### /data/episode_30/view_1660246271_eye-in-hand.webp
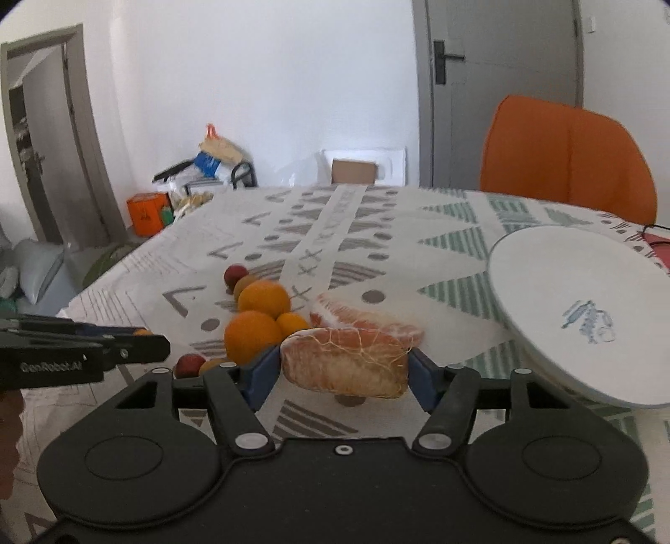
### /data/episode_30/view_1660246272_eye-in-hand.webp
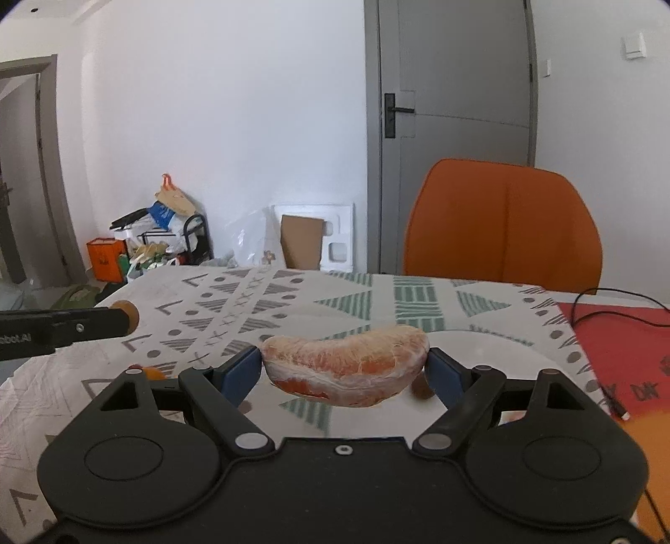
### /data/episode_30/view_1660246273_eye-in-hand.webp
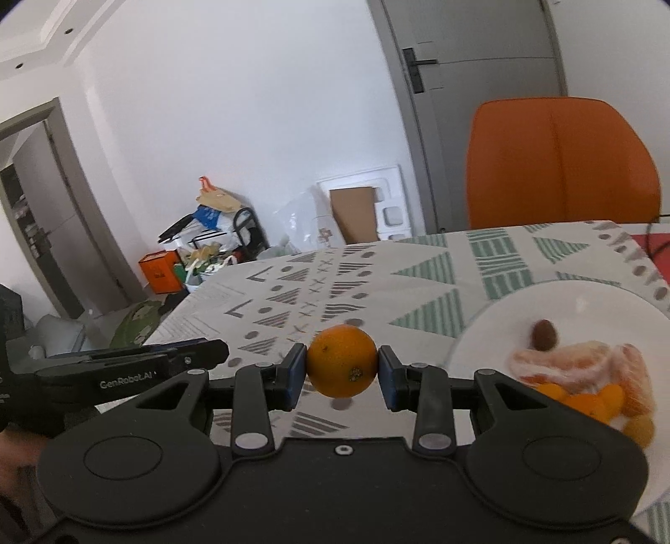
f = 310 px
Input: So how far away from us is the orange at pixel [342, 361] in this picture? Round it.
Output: Its depth is about 12 cm.
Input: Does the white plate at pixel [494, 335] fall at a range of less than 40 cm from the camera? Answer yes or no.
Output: yes
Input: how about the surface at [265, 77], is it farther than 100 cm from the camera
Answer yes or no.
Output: yes
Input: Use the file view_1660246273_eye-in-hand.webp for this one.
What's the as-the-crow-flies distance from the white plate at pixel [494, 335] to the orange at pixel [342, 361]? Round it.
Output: Somewhere around 16 cm.
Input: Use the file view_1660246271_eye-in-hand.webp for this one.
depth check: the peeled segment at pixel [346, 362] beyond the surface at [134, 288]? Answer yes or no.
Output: no
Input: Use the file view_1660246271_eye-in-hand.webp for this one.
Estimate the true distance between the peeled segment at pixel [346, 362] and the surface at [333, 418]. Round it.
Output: I'd say 6 cm.
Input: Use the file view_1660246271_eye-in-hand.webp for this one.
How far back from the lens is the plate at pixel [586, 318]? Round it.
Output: Around 19 cm.
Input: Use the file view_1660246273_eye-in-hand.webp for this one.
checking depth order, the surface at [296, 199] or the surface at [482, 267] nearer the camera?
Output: Closer: the surface at [482, 267]
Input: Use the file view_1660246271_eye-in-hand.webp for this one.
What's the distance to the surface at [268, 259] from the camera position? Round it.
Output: Looks like 30 cm.
